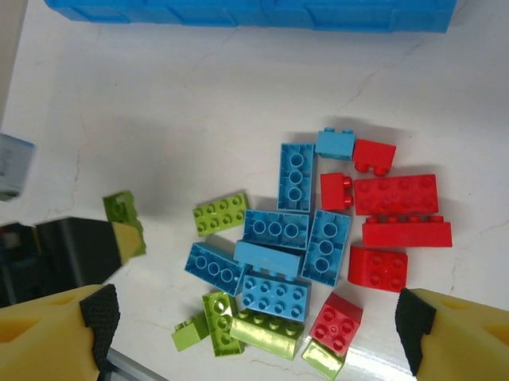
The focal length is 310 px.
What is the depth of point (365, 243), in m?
0.26
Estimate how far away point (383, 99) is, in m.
0.29
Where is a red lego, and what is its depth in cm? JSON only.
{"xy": [406, 194], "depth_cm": 25.7}
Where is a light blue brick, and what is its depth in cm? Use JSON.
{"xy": [331, 226], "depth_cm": 27.9}
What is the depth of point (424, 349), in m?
0.08
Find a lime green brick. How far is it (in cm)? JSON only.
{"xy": [219, 305], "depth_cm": 32.9}
